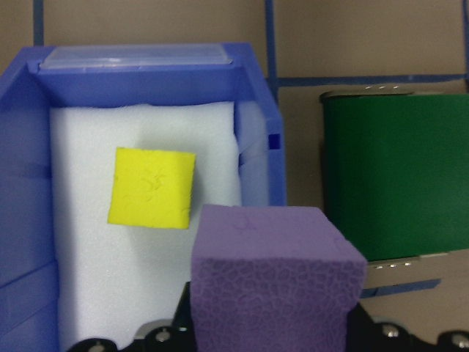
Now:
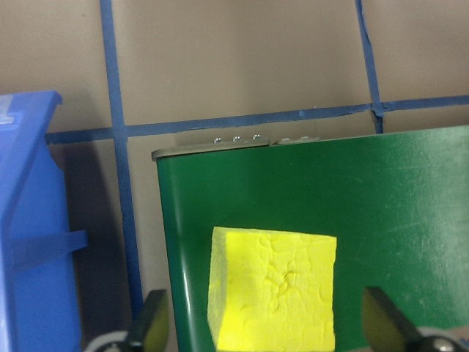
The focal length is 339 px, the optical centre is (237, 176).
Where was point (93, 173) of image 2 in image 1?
hidden
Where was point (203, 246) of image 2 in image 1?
[356, 164]
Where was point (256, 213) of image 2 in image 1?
[394, 144]
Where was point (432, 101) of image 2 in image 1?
out of view
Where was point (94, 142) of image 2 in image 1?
hidden
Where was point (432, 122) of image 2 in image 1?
out of view
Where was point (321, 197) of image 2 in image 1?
[440, 136]
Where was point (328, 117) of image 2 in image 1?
[431, 82]
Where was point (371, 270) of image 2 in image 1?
out of view
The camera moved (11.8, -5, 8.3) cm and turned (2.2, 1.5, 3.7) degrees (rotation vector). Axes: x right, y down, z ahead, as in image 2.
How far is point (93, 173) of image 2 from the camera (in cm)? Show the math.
Match in image 1: hidden, so can't triangulate
Estimated depth ≈ 27.7 cm
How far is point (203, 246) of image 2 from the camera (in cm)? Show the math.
Match in image 1: (356, 164)
Lens distortion: small
Corrected for the turn = (356, 164) rotated by (-2.2, -1.5, -3.7) degrees = (345, 170)
Parallax in x = 345 − 203 = 142 px
Pixels from centre = 345 − 237 = 108 px
Depth = (focal length × move right − pixels from centre × move ahead) / parallax = (339 × 11.8 − 108 × 8.3) / 142 = (4000.2 − 896.4) / 142 = 3103.8 / 142 = 21.9 cm
